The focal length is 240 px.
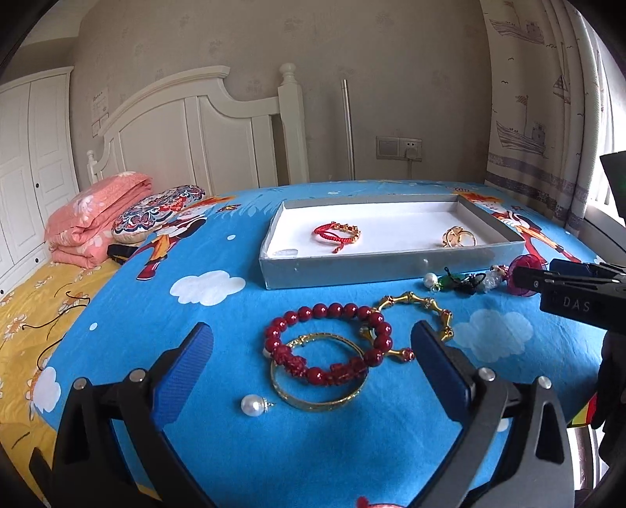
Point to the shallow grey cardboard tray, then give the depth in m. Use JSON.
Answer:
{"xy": [368, 264], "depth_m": 0.205}

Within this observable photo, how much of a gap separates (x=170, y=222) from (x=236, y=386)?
401 millimetres

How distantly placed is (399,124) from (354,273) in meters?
0.787

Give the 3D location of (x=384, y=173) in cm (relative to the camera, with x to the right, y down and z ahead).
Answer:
(27.4, -31.8, 85.2)

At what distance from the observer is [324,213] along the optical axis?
34.9cm

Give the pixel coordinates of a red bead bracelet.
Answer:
(333, 342)

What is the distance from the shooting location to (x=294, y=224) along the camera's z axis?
33.2 cm

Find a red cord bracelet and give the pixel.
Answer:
[337, 233]

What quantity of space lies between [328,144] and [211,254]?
716mm

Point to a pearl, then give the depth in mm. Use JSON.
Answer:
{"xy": [252, 405], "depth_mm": 113}

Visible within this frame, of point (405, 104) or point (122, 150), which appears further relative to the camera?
point (122, 150)

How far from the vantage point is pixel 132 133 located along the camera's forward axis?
2.940 ft

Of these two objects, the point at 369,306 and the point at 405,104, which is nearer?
the point at 369,306

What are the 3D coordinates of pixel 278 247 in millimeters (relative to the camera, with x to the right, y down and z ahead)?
(-38, -11, 276)

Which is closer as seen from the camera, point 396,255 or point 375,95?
point 396,255

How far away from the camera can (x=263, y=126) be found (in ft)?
2.645

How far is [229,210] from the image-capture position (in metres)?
0.440

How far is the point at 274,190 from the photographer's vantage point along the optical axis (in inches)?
20.06

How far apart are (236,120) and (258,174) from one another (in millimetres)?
247

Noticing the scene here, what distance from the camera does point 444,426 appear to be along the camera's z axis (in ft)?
0.311

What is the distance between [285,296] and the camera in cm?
21.3
